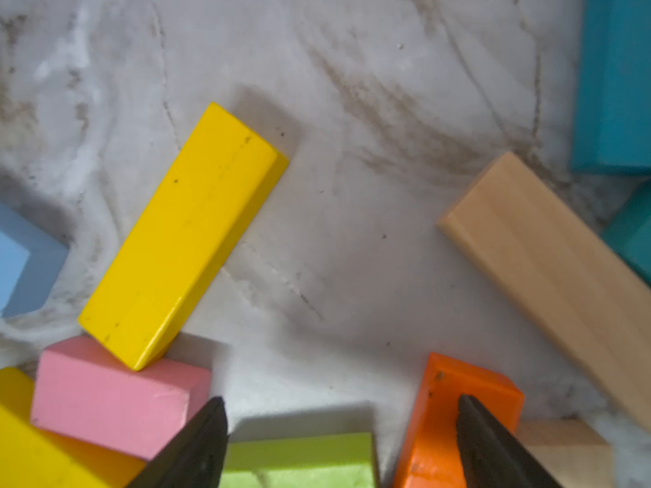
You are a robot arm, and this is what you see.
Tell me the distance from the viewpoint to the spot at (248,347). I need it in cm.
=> 12.2 centimeters
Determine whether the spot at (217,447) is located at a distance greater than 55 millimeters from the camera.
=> Yes
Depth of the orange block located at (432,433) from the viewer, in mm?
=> 98 millimeters
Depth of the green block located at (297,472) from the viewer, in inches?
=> 4.2 inches
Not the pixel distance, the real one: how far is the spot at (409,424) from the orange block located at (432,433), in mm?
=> 17 millimeters
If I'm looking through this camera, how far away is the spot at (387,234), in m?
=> 0.111 meters
